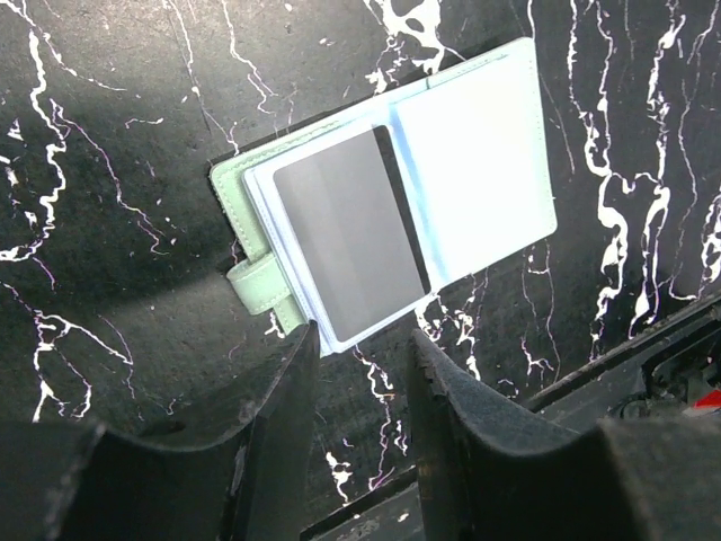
> I'm trying to figure out how much farther back the spot at pixel (653, 187) is than the spot at pixel (122, 298). Any idea?
Options: 25 cm | 11 cm | 54 cm | 117 cm
11 cm
> From this vantage point, how far off is the spot at pixel (308, 360)?
Options: 53 cm | 109 cm | 26 cm | 13 cm
13 cm
> From the camera's point of view, is the spot at pixel (334, 322) more than 30 cm away?
Options: No | Yes
No
> For this image, determine the depth of the spot at pixel (139, 86).
Options: 9 cm | 17 cm
17 cm
> I'd like to know the distance between the spot at pixel (308, 360) and the spot at pixel (122, 298).
Options: 5 cm | 11 cm
11 cm
